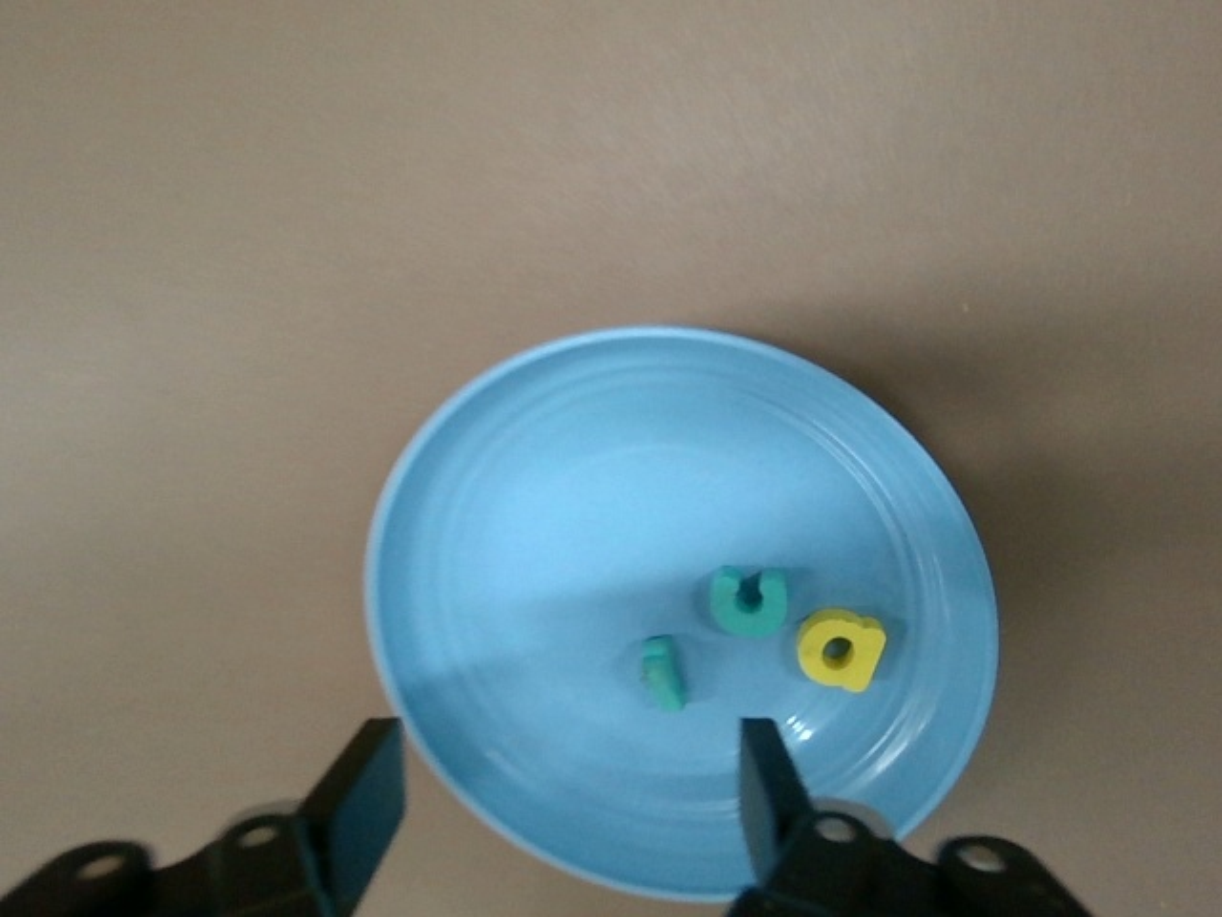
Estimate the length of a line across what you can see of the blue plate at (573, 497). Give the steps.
Real span ≈ 19.5 cm
Edge pixels: (394, 708), (962, 506)
Span in pixels = √((962 - 394)² + (708 - 506)²) = 603 px
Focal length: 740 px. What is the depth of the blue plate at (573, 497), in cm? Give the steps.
Depth = focal length · real span / span in pixels = 740 · 19.5 / 603 = 23.9 cm
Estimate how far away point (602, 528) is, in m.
0.245
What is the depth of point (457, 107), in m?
0.221
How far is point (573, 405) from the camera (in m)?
0.230
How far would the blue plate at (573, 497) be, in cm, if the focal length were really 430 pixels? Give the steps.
Depth = focal length · real span / span in pixels = 430 · 19.5 / 603 = 13.9 cm
